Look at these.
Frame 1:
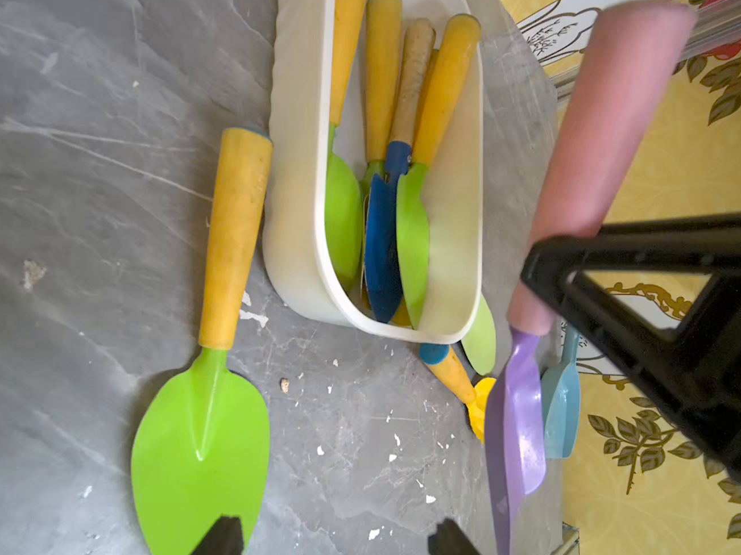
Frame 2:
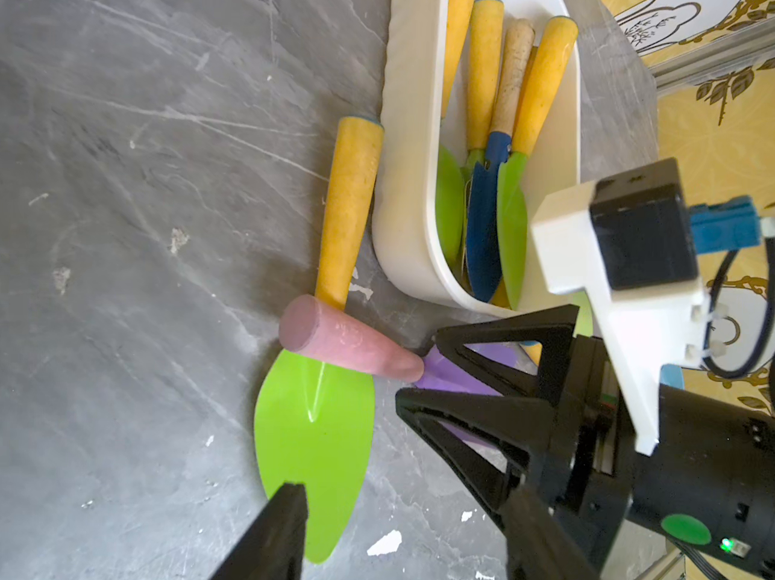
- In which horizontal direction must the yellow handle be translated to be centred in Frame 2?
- Left.
